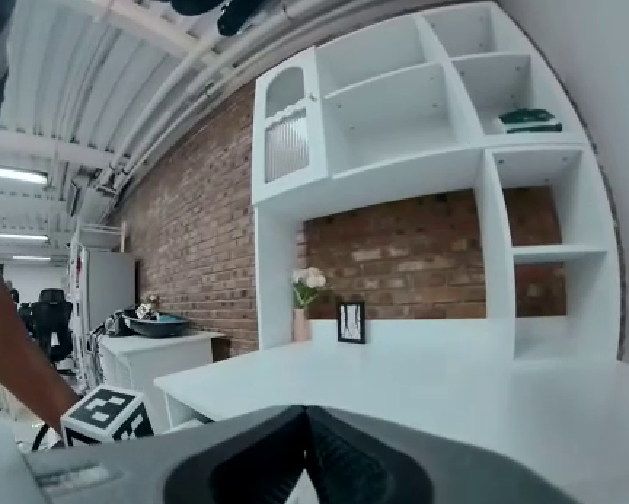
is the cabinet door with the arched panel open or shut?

The cabinet door with the arched panel looks shut.

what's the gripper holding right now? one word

Nothing

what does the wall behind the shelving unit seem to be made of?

It seems to be made of reddish-brown brick.

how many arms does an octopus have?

An octopus has eight arms.

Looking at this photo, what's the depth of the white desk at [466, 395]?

The camera's distance to the white desk at [466, 395] comes out to 27.8 centimeters.

